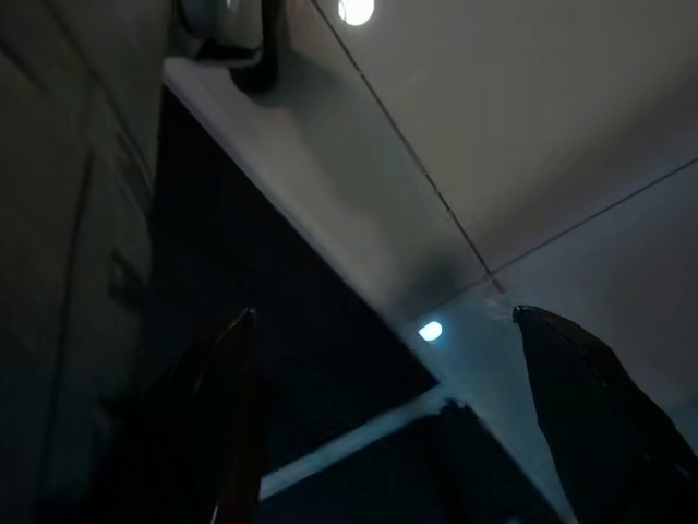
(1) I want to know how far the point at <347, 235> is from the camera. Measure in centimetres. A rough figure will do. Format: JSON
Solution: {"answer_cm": 63}
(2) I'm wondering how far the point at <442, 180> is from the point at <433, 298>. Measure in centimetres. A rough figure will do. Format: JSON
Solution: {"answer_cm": 19}
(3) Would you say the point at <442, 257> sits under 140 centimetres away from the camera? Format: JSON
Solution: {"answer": true}
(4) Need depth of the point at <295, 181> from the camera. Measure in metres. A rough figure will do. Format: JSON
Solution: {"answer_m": 0.59}
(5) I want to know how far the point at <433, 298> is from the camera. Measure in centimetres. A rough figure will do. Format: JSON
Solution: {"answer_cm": 69}
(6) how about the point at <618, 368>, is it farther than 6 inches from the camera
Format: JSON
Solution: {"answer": false}
